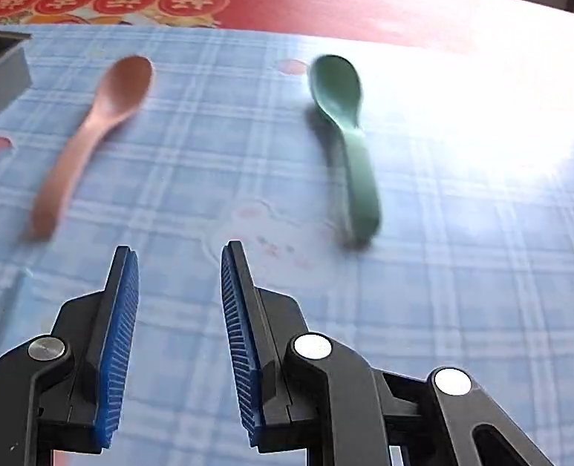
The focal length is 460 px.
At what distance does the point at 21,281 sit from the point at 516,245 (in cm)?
25.7

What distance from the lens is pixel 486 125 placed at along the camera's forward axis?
0.308 meters

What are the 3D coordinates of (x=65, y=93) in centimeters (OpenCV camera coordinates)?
(-15.7, -9.8, 29.1)

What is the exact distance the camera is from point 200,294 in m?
0.202

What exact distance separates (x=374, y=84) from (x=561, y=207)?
16.4 cm

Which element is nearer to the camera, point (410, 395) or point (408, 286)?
point (410, 395)

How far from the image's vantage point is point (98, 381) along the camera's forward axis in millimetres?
72

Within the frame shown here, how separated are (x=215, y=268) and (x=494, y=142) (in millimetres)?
211

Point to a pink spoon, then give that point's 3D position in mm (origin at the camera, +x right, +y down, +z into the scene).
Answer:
[95,136], at (-106, -53, 236)

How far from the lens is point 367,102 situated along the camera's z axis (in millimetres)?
310

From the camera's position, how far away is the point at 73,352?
0.252 feet

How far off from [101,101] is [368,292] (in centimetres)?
20.0

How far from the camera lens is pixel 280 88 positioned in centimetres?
31.2

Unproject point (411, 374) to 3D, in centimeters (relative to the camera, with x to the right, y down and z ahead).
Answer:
(5.5, 6.1, 18.6)

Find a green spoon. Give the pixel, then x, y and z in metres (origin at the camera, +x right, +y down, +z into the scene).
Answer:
(347,136), at (0.035, -0.053, 0.253)

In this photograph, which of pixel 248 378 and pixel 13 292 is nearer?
pixel 248 378

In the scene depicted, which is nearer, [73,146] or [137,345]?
[137,345]

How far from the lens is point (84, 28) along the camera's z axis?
36.0 centimetres

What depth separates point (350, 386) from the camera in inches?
2.99
